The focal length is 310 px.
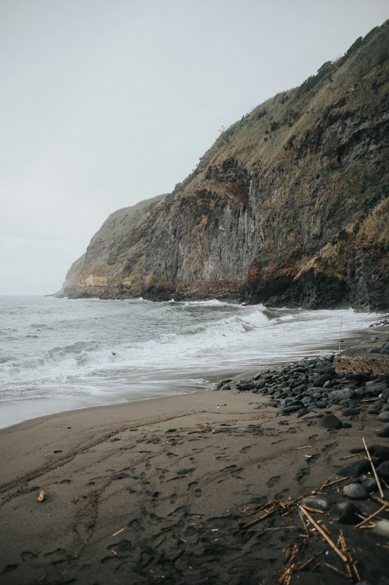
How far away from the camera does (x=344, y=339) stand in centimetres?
876

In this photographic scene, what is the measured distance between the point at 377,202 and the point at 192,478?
22567 mm

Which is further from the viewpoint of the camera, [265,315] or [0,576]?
[265,315]

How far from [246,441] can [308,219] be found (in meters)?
28.1

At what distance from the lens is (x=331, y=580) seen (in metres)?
1.27

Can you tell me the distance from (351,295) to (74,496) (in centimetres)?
1964

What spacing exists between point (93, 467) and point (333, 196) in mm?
28320

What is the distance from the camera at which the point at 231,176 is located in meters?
42.5

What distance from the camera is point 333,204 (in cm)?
2594

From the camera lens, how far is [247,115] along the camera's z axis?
156 ft

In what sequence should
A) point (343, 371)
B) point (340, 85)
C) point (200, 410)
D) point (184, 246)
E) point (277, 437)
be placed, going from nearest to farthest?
point (277, 437), point (200, 410), point (343, 371), point (340, 85), point (184, 246)

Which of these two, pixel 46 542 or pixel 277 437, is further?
pixel 277 437

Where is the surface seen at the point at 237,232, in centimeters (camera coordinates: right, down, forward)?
(555, -776, 4053)

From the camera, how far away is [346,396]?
11.5ft

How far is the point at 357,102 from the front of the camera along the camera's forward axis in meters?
27.1

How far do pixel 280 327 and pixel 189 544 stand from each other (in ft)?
43.7

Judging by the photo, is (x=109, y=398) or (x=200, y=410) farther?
(x=109, y=398)

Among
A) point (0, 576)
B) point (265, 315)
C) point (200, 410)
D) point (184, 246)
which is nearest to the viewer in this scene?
point (0, 576)

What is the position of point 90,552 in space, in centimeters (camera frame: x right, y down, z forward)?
(-55, 137, 164)

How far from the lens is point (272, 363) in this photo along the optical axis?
704cm

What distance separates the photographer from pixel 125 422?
12.2ft

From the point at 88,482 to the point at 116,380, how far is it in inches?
173

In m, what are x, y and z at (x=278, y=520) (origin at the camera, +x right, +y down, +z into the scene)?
(0.45, 1.23, 1.68)
